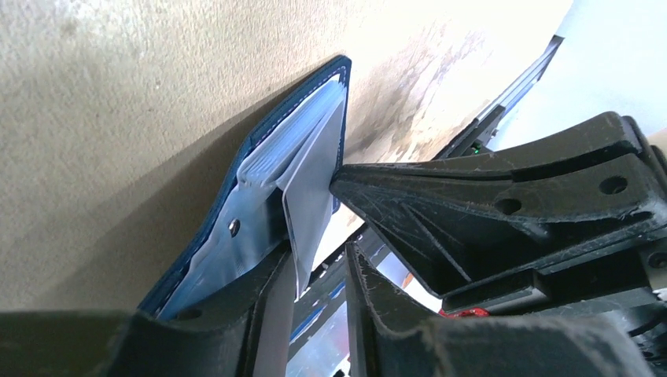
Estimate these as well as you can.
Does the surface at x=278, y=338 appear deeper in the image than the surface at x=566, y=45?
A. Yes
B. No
B

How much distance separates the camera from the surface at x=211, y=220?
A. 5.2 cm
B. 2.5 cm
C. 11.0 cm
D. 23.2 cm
C

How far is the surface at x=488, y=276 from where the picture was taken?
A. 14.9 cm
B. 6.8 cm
A

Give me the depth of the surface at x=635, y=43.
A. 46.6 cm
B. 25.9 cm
A

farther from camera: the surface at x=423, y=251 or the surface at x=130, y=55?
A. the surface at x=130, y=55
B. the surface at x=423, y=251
B

